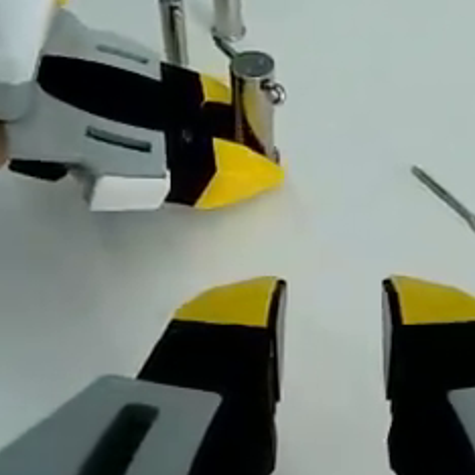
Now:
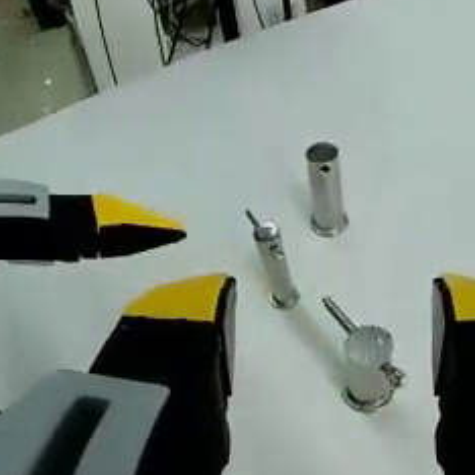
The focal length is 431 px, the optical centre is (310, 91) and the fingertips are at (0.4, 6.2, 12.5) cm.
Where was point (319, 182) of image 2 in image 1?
out of view
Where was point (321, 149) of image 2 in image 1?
out of view
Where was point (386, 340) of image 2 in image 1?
[267, 62]
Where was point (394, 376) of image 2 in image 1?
[275, 92]
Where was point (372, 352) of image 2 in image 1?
[252, 68]
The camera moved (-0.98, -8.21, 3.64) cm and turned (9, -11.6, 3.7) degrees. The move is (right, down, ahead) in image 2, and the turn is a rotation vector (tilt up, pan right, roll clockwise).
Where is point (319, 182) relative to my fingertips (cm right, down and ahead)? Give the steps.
In image 1: out of view, so can't triangulate
Depth by eye ≈ 25.4 cm
Right of the camera = (x − centre x) × depth / focal length = (319 − 310) × 25.4 / 431 = 0.5 cm
Down from the camera = (y − centre y) × depth / focal length = (182 − 91) × 25.4 / 431 = 5.4 cm
From the fingertips = (right, down, depth) − fingertips = (0.5, 5.4, 25.4) − (0.4, 6.2, 12.5) = (0.1, -0.8, 12.9) cm
Is that point where the fingertips would close? no
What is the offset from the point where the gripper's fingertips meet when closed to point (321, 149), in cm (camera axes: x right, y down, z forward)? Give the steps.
In image 1: out of view, so can't triangulate
Depth by eye ≈ 25.5 cm
Right of the camera = (x − centre x) × depth / focal length = (321 − 310) × 25.5 / 431 = 0.7 cm
Down from the camera = (y − centre y) × depth / focal length = (149 − 91) × 25.5 / 431 = 3.4 cm
From the fingertips = (right, down, depth) − fingertips = (0.7, 3.4, 25.5) − (0.4, 6.2, 12.5) = (0.3, -2.8, 13.0) cm
Is that point where the fingertips would close? no
